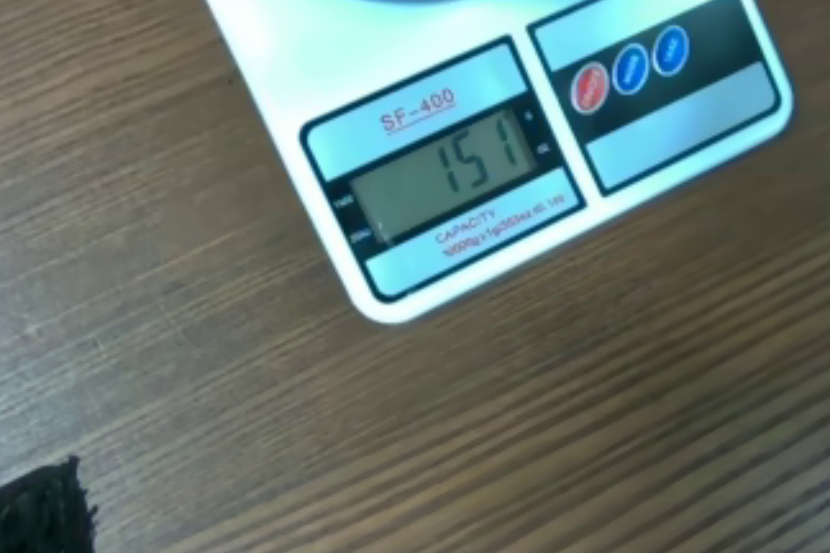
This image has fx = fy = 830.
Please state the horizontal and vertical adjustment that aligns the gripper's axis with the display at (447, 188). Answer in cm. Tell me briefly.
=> You'd move 1.3 centimeters to the left and 2.4 centimeters down.
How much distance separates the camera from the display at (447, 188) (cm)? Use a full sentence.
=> The distance from the camera to the display at (447, 188) is 23.9 centimeters.
